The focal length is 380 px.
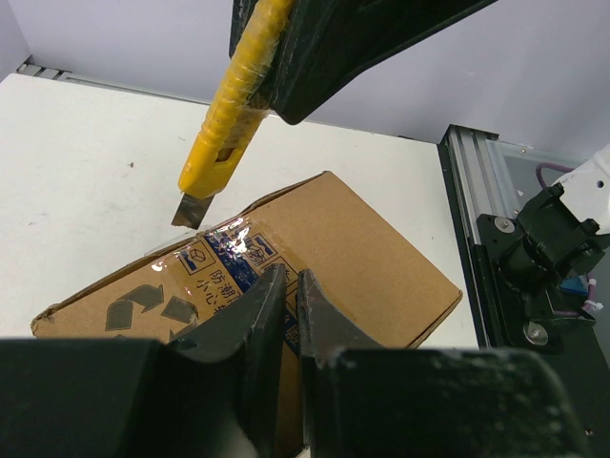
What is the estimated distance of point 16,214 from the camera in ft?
1.416

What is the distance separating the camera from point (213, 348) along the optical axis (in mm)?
71

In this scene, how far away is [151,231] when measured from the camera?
0.445 meters

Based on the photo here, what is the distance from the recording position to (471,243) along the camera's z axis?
0.518m

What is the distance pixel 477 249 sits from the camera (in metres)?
0.507

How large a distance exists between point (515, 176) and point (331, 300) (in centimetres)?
58.8

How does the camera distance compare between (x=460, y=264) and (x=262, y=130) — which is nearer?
(x=460, y=264)

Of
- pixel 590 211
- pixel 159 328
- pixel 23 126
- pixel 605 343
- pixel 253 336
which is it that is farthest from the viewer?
pixel 23 126

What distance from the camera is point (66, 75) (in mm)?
633

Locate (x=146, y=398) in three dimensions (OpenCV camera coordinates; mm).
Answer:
(-15, 16, 35)

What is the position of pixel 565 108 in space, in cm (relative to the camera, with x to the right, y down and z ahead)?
(43.1, -20.5, 60.7)

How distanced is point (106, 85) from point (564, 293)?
771mm

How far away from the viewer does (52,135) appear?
0.513 metres

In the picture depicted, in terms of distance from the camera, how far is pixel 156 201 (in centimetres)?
47.3

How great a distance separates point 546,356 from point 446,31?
1.495 ft

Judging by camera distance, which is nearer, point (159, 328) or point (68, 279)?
point (159, 328)

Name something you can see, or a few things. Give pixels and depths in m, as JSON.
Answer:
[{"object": "yellow utility knife", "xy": [228, 104], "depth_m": 0.122}]

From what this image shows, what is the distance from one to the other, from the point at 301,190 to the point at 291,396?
94 millimetres
